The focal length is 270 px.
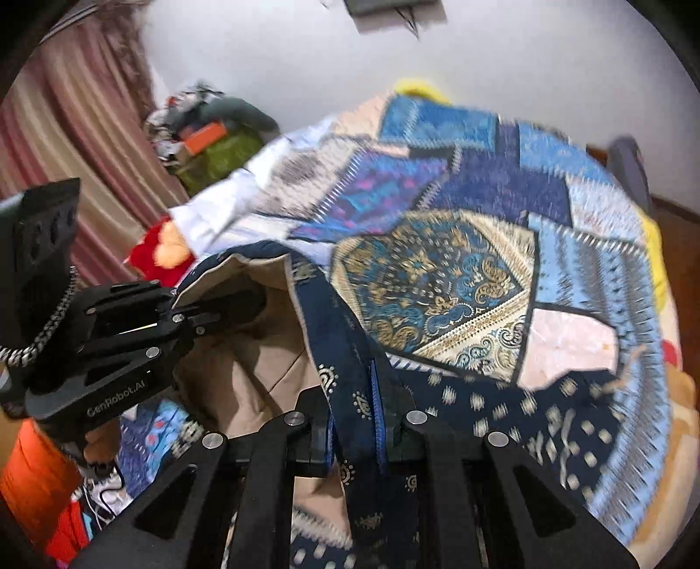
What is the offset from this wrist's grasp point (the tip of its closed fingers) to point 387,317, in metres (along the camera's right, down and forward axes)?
(0.034, -0.015, 0.137)

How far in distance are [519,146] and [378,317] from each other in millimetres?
451

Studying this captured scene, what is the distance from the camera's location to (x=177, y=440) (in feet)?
0.959

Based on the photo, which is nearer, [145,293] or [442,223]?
[145,293]

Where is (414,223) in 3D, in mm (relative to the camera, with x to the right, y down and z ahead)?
(73, -84, 303)

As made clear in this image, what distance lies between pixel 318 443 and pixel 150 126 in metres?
2.167

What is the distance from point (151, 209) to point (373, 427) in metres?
1.955

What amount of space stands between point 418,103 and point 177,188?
5.376 feet

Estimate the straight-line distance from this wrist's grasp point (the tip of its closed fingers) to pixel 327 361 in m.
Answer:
0.049

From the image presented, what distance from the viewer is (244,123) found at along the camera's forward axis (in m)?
1.290

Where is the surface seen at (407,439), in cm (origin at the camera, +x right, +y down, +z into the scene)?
(1.7, 4.3, 7.1)

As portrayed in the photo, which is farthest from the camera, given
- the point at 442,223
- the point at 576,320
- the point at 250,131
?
the point at 250,131

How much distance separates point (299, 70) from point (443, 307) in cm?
153.0

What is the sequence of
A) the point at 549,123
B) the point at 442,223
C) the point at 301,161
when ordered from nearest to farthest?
1. the point at 442,223
2. the point at 301,161
3. the point at 549,123

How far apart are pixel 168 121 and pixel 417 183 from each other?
168.6 centimetres

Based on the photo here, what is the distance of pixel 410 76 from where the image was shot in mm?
957

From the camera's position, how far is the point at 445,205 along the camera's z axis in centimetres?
31.5

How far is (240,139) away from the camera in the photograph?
134.4cm

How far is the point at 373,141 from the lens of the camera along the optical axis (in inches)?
20.58

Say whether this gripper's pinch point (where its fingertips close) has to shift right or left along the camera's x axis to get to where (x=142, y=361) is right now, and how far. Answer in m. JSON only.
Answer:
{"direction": "left", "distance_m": 0.091}

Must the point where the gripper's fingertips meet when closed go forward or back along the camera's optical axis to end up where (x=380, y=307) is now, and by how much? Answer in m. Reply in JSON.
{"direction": "forward", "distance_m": 0.149}

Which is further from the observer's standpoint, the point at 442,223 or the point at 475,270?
the point at 442,223

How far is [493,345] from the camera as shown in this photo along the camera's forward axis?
0.678 feet

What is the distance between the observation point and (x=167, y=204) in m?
1.417

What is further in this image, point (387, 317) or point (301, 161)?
point (301, 161)

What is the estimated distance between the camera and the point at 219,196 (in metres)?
0.613

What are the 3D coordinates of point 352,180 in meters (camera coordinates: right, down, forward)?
(0.000, -0.224, 0.495)
